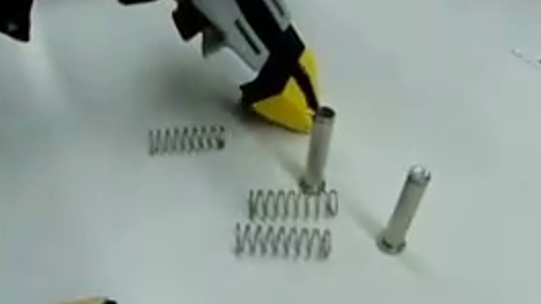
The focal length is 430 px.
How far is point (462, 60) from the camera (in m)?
0.46
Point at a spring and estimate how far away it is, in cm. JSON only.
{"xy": [253, 239], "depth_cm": 23.7}
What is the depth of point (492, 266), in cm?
24.2
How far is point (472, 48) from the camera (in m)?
0.49
